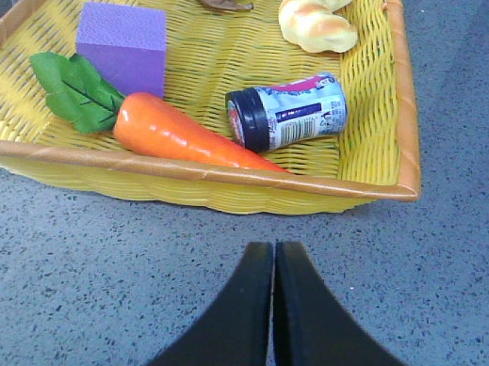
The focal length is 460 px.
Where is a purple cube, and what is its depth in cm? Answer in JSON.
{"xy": [122, 38], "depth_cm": 33.1}
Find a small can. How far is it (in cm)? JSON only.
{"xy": [281, 115], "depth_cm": 32.1}
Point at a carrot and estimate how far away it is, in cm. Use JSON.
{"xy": [151, 127], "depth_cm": 31.0}
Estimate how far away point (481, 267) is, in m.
0.310
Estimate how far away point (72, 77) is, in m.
0.312
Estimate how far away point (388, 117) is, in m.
0.311
